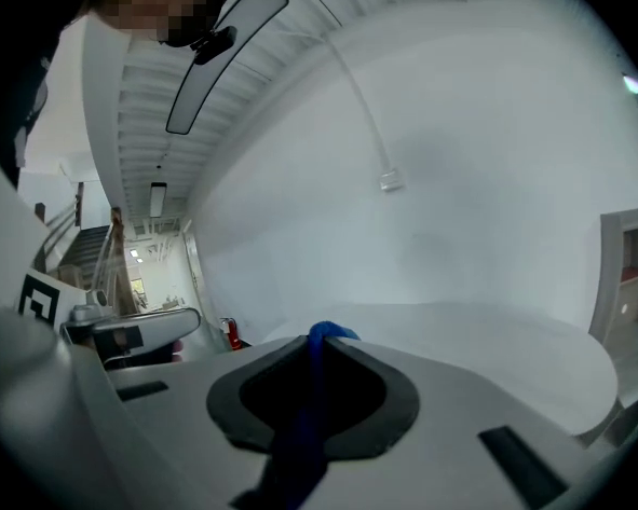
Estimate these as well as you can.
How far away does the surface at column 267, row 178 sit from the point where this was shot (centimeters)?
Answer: Estimated at 112.2 centimeters.
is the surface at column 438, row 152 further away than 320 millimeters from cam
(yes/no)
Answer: yes
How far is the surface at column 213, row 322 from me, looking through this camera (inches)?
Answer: Its depth is about 112.1 inches.
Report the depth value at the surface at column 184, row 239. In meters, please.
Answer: About 3.262 meters from the camera.
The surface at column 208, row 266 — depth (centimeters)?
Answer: Its depth is about 228.5 centimeters.
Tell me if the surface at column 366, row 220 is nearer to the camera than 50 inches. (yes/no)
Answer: yes
